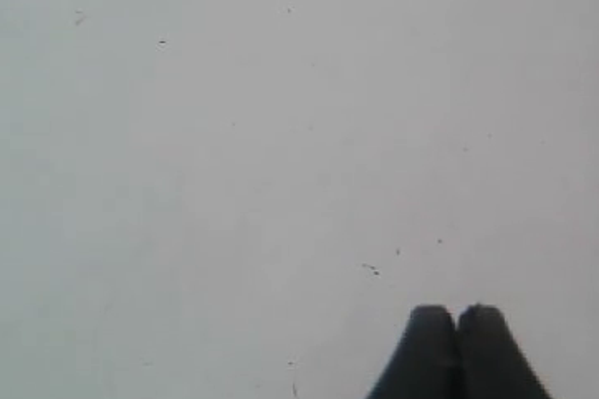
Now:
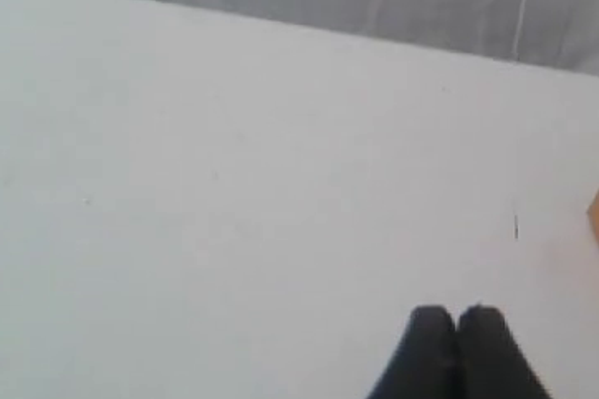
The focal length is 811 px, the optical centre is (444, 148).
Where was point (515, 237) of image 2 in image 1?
out of view
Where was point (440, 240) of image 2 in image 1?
[525, 74]
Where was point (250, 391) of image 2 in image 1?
[334, 233]
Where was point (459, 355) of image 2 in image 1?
on the gripper
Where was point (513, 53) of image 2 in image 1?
out of view
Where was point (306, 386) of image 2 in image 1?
[391, 227]
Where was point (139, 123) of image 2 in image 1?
out of view
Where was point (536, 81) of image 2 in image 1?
out of view
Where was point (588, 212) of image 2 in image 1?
out of view
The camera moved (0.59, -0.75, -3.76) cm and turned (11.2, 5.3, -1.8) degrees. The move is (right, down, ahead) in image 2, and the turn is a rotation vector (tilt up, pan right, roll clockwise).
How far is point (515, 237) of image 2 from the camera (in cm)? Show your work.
Match in image 1: out of view, so can't triangulate
Depth ≈ 54.4 cm
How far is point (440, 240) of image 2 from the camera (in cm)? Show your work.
Match in image 1: (525, 74)
Lens distortion: small
Without the rotation = (525, 74) rotated by (-11.2, -5.3, 1.8) degrees = (449, 235)
Disparity in x = 449 - 440 = 9 px, too small to triangulate
Depth ≈ 52.9 cm
